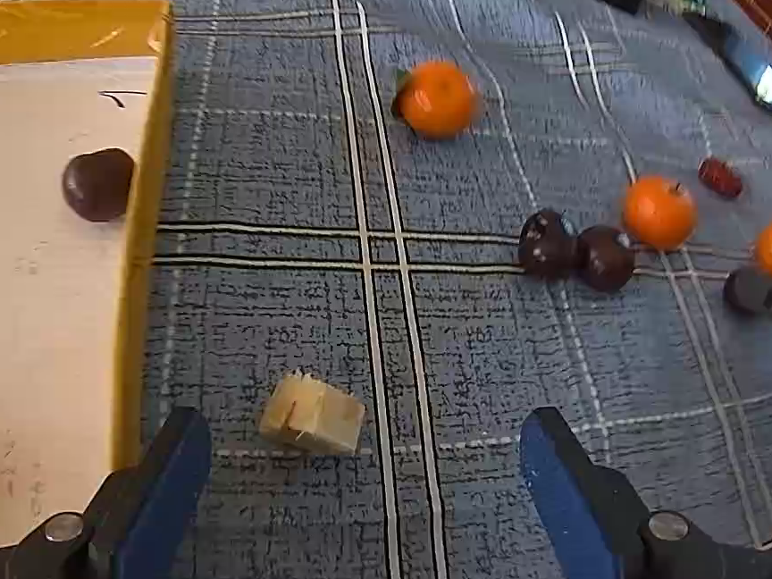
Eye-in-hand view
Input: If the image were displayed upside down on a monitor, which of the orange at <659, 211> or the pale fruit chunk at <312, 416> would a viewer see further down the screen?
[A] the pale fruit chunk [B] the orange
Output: B
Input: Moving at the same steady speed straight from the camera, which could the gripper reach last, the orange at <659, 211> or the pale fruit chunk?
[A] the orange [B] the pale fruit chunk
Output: A
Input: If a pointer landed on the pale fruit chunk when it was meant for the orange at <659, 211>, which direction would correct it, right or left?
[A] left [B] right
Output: B
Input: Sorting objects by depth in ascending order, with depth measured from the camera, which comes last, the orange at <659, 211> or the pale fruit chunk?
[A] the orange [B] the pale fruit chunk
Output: A
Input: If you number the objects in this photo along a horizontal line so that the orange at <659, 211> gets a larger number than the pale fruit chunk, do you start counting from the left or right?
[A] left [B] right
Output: A
